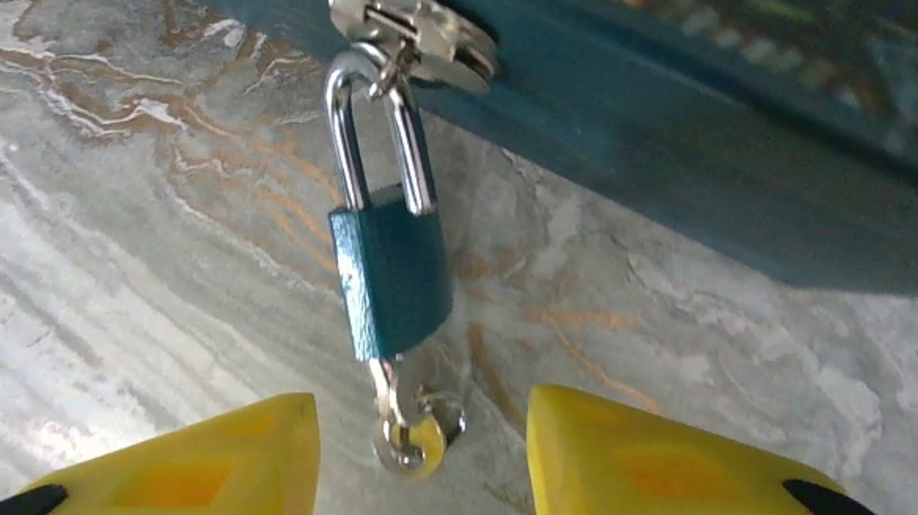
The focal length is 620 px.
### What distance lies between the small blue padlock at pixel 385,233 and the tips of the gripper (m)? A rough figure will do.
roughly 0.03 meters

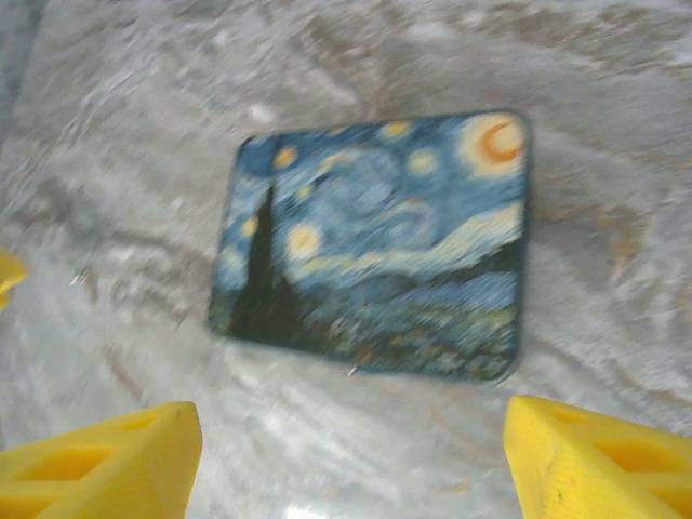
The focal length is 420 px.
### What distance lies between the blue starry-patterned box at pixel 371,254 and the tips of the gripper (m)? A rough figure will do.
roughly 0.13 meters

